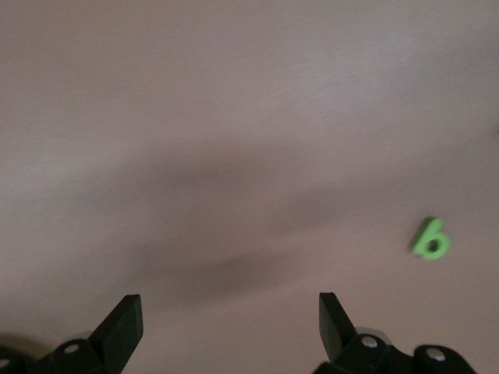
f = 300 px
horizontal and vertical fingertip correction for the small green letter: right 16.2 cm / up 0.3 cm
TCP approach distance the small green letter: 8.7 cm
